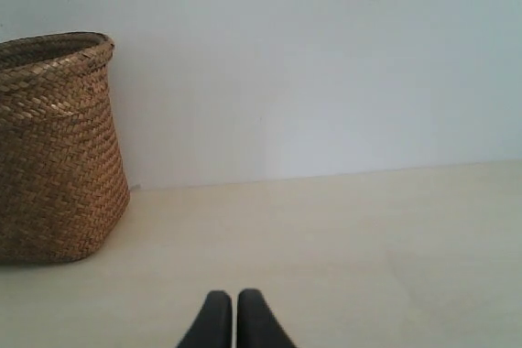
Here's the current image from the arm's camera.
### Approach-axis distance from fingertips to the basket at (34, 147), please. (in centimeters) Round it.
33 centimeters

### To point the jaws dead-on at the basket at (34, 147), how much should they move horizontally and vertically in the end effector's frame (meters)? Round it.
Left 0.19 meters, down 0.03 meters

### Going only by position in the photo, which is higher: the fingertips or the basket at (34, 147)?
The basket at (34, 147)

